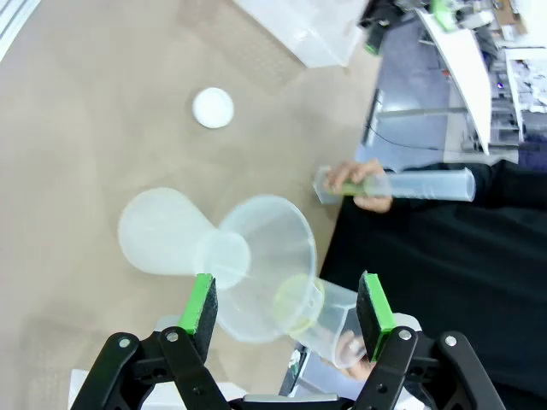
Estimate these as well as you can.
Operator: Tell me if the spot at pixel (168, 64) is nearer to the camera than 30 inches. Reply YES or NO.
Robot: YES
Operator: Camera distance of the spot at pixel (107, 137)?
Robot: 12.3 inches
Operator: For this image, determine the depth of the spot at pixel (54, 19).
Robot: 9.6 inches
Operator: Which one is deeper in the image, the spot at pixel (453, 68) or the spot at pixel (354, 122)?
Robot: the spot at pixel (453, 68)
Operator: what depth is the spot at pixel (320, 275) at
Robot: 23.5 inches
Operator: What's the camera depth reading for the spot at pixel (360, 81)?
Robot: 23.5 inches
